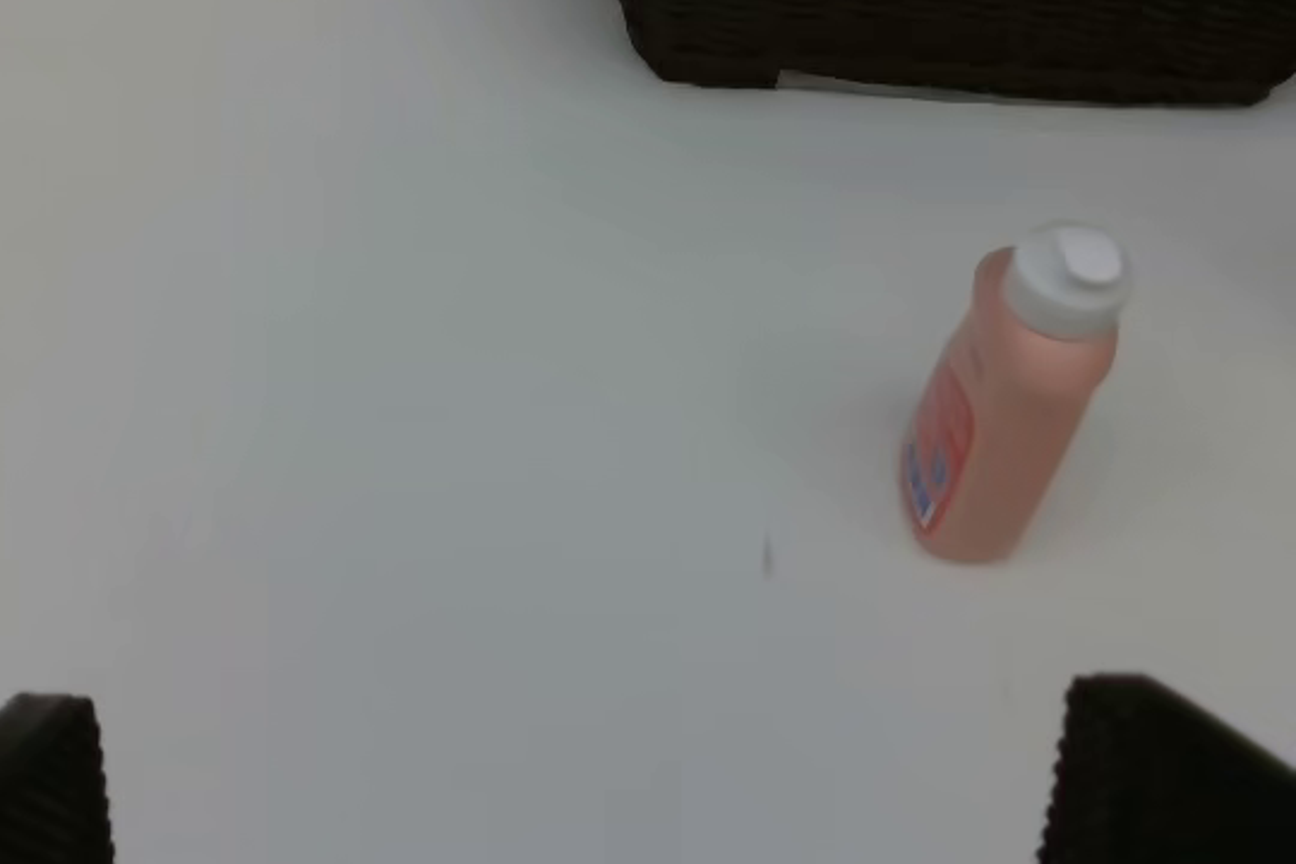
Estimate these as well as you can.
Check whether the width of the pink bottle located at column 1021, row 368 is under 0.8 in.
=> No.
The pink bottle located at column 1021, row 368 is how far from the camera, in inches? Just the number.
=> 13.5
